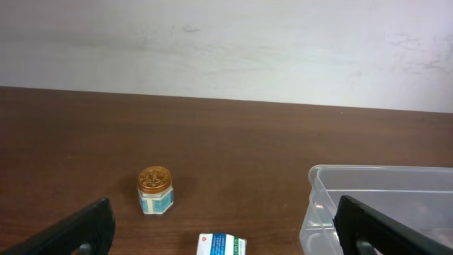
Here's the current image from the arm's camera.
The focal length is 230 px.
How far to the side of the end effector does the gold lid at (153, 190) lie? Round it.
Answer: Looks like 8 cm left.
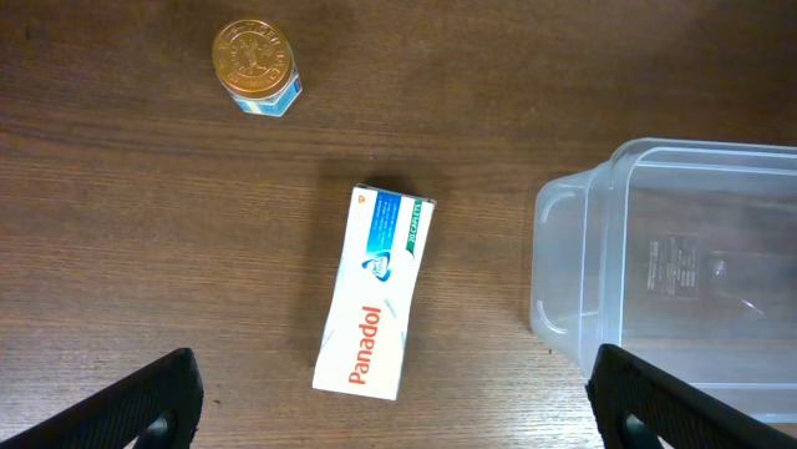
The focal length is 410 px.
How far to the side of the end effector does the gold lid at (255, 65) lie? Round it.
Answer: Looks like 7 cm left.
